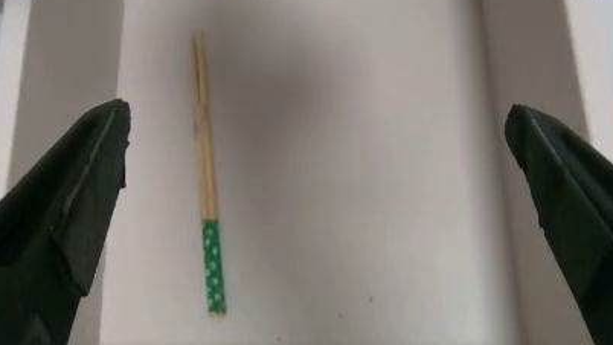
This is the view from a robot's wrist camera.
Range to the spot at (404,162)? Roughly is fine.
Roughly 40 cm.
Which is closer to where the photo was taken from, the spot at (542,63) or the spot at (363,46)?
That's the spot at (542,63).
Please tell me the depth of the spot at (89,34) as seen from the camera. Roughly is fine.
The depth is 37 cm.
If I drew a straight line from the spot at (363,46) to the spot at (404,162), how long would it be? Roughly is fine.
The distance is about 10 cm.
